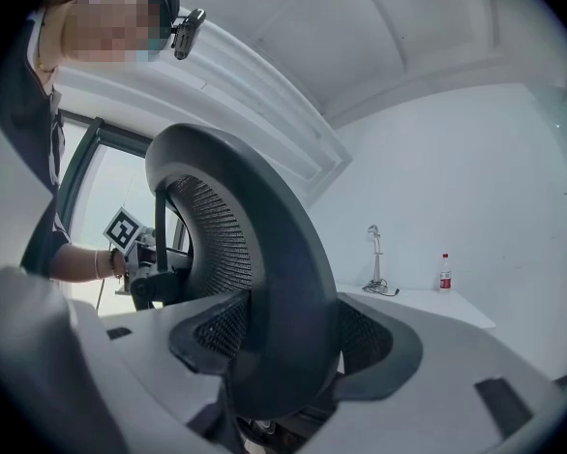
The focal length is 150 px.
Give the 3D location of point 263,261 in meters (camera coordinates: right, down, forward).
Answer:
(-0.012, 0.020, 0.084)

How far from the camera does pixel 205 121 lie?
2.745ft

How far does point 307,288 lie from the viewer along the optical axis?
7.8 centimetres

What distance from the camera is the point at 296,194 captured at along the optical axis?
148.6cm

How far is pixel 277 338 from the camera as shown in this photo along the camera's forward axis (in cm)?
8.0

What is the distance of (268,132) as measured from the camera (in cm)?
104.7

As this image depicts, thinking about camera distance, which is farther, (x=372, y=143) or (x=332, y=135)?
(x=372, y=143)

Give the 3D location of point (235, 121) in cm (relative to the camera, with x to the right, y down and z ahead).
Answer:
(-37.6, -80.0, 95.3)

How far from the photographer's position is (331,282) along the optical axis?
8.2cm

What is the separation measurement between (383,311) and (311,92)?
241.6 centimetres

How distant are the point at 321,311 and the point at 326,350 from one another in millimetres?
30

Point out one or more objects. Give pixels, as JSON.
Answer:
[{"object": "small stand", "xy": [374, 261]}, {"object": "bottle", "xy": [446, 271]}]

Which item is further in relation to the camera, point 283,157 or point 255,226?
point 283,157

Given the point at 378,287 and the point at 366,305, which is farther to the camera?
the point at 378,287

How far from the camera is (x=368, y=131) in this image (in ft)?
3.83

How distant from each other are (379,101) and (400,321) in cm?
205.6

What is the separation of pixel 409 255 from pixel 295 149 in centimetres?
124.0

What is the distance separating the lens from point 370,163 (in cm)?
111.1
